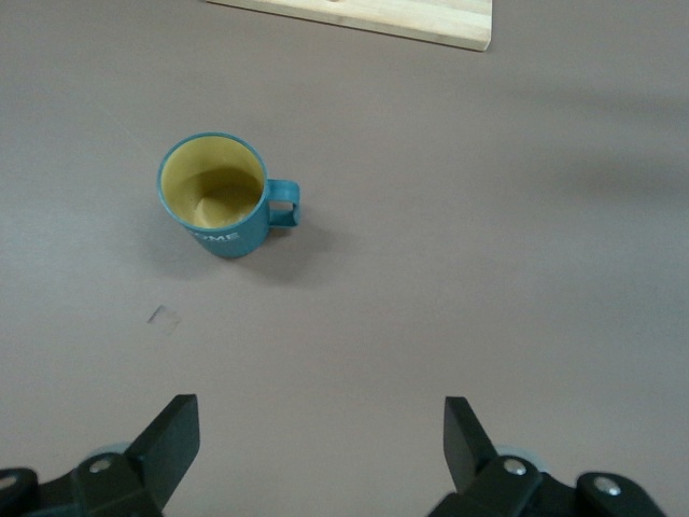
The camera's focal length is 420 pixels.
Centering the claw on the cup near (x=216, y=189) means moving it 120 mm to the left and 113 mm up.
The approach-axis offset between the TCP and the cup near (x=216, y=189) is 259 mm.
